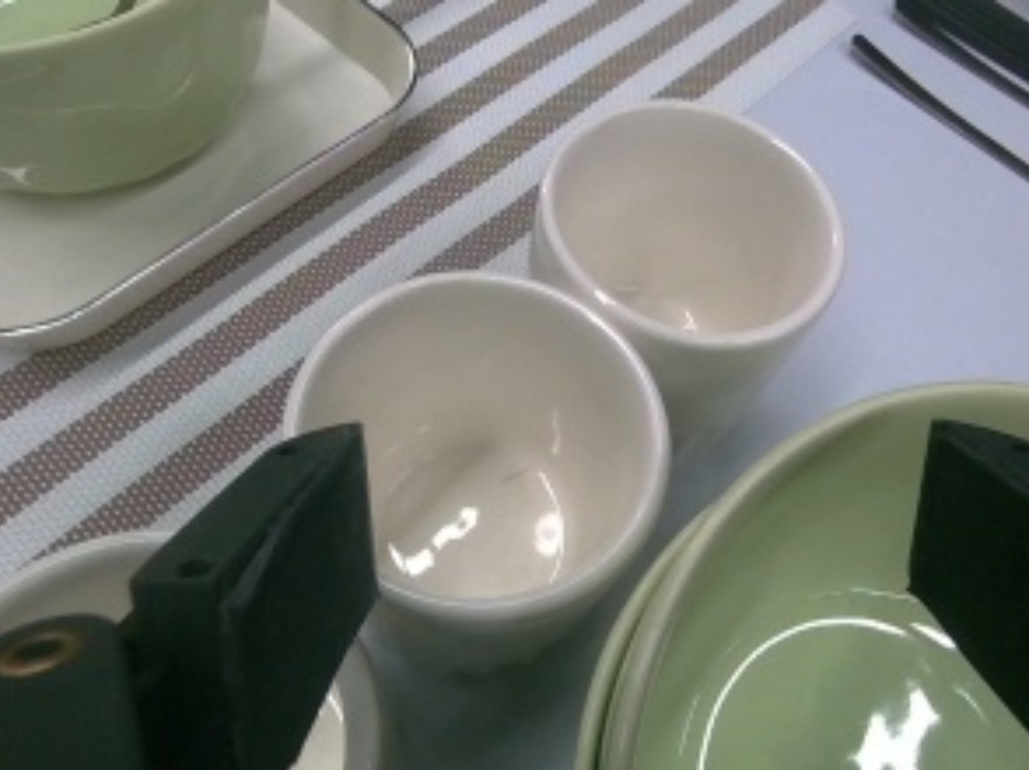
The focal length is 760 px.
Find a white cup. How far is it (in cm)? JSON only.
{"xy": [687, 239], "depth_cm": 19.4}
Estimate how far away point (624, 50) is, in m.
0.272
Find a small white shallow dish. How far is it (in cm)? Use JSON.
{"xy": [54, 596], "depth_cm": 10.6}
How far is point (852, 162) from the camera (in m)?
0.263
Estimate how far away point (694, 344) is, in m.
0.138
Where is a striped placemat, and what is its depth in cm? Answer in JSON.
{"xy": [12, 453], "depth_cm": 17.7}
